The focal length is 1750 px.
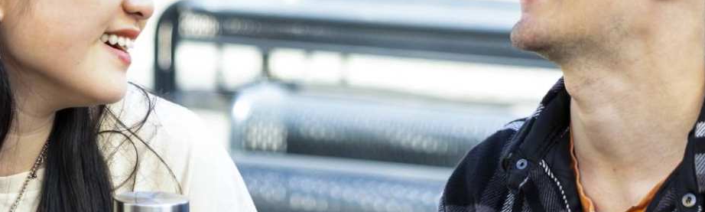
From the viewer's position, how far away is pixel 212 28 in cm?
696

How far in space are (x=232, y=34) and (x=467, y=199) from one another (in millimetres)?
4300

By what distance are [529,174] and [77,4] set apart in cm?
69

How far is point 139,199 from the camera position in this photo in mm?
2007

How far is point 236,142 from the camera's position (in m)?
5.12

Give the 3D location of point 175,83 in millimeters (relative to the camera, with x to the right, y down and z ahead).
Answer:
(-710, -89, 7004)

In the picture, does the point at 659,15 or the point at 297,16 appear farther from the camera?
the point at 297,16

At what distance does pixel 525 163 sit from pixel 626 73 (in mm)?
191

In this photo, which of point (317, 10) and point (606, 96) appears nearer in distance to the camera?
point (606, 96)

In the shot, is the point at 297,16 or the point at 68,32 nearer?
the point at 68,32

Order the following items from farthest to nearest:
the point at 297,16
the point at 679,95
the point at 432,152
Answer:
1. the point at 297,16
2. the point at 432,152
3. the point at 679,95

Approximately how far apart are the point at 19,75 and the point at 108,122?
7.2 inches

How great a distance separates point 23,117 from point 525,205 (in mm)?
747

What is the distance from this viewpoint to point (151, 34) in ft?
31.8

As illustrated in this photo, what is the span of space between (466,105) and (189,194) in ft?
16.6

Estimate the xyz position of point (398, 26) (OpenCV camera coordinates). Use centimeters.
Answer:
(16, -28, 617)

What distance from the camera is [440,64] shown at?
9487 mm

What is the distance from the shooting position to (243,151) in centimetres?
515

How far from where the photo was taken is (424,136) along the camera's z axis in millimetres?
5075

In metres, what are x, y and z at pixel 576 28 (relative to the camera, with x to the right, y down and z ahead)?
(0.32, -0.11, 2.50)

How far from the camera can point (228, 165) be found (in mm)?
2713

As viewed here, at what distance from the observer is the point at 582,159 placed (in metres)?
2.54

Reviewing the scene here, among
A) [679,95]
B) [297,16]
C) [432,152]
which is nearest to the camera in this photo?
[679,95]
